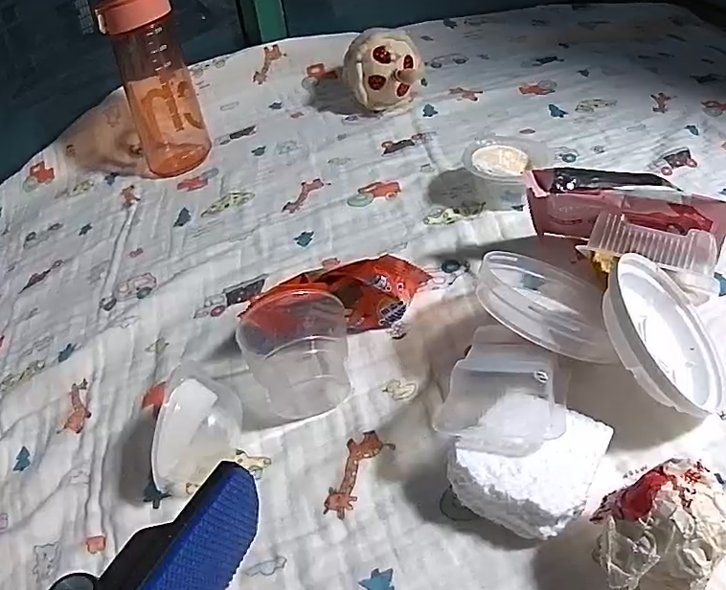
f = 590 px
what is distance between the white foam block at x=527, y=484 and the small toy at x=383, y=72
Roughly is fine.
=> The straight-line distance between the white foam block at x=527, y=484 and the small toy at x=383, y=72 is 46 centimetres.
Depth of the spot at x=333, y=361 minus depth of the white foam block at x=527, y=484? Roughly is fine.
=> The difference in camera distance, the spot at x=333, y=361 minus the white foam block at x=527, y=484, is 8 centimetres.
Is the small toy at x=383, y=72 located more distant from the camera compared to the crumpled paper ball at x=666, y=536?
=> Yes
